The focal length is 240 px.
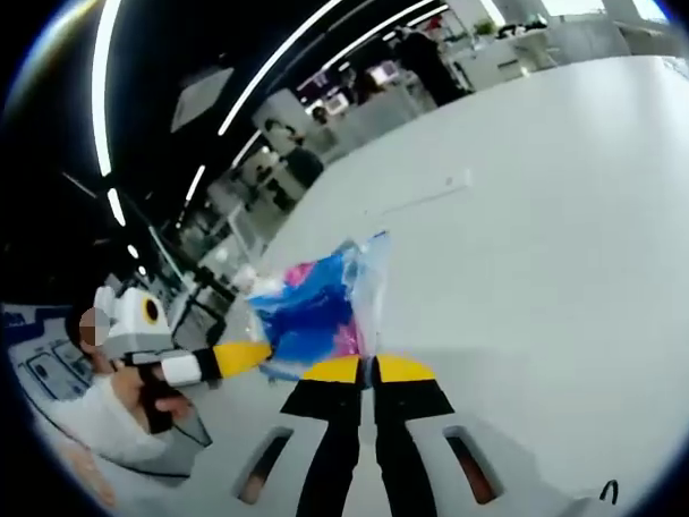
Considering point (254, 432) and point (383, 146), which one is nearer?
point (254, 432)

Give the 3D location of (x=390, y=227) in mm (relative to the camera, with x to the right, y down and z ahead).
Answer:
(82, -56, 420)

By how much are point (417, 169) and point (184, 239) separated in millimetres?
5068

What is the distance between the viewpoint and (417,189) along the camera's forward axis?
1.447ft

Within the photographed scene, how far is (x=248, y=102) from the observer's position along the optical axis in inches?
145.22

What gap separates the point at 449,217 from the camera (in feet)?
1.083

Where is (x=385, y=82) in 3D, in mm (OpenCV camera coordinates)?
(520, -2360, 2551)

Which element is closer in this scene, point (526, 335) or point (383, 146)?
point (526, 335)

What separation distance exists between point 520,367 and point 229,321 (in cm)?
72.5

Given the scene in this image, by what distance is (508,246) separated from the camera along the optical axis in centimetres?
22.8

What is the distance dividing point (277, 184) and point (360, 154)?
12.391ft

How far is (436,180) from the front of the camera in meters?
0.417

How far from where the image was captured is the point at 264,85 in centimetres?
354.5

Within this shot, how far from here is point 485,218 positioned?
27.8 centimetres

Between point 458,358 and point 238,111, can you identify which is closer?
point 458,358

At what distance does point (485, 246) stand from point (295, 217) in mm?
763

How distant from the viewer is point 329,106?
3.129 metres

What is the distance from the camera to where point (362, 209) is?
55.0 centimetres

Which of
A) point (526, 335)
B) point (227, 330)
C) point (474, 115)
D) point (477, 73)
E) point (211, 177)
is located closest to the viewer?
point (526, 335)

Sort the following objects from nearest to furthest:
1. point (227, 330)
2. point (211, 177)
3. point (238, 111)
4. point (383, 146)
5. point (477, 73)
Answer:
point (227, 330) → point (383, 146) → point (477, 73) → point (238, 111) → point (211, 177)

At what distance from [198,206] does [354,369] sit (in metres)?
5.370

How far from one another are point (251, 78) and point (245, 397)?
462.2 cm

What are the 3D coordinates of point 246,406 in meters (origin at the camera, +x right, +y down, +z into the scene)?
(-0.180, 0.267, 0.346)
